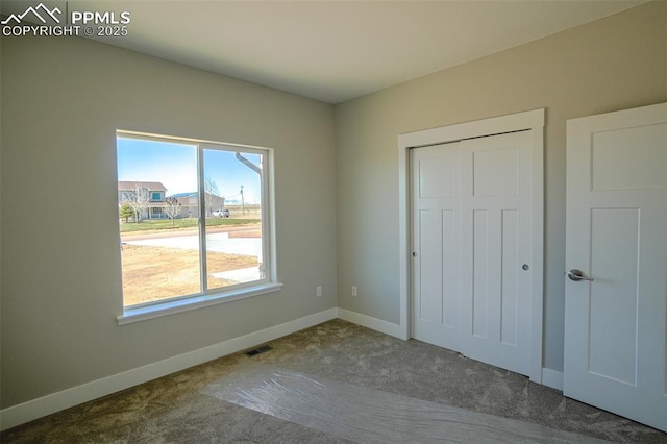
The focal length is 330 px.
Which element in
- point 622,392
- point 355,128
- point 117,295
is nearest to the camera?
point 622,392

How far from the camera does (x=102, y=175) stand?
2555 mm

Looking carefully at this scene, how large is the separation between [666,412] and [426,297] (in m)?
1.86

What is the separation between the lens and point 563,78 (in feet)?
8.23

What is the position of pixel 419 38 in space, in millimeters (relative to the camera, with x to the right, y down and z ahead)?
(665, -1423, 2539)

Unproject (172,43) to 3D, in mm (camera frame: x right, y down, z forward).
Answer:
(-1260, -1399, 2568)

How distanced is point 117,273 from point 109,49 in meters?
1.76

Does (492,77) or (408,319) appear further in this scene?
(408,319)

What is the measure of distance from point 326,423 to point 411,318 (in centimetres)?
170

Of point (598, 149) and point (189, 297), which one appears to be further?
point (189, 297)

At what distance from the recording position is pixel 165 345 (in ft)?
9.42

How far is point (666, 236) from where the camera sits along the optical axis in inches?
80.6

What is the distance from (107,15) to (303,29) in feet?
4.28

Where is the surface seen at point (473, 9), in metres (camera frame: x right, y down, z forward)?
(0.93, -1.41, 2.18)

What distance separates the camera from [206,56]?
2.82 m

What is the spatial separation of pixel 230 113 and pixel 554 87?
2.84 m

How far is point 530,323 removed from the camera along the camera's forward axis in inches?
108

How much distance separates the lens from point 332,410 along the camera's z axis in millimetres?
2357

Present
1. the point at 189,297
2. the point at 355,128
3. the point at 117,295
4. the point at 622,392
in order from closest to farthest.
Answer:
the point at 622,392
the point at 117,295
the point at 189,297
the point at 355,128

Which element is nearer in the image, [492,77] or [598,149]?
[598,149]

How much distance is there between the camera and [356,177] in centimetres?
404

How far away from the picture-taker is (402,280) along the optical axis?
361cm

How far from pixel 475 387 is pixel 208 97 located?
136 inches
